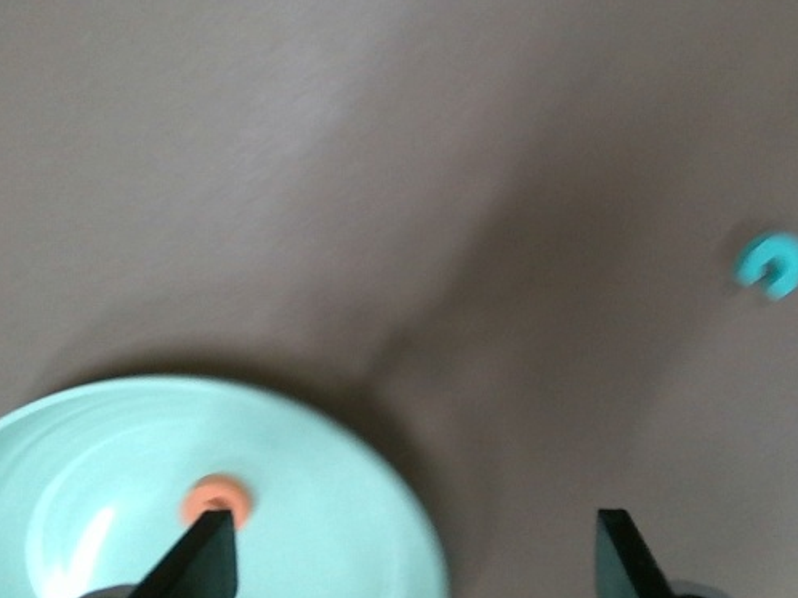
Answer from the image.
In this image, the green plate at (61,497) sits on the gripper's left.
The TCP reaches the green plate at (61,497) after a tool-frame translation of 0.142 m left, 0.024 m down and 0.071 m forward.
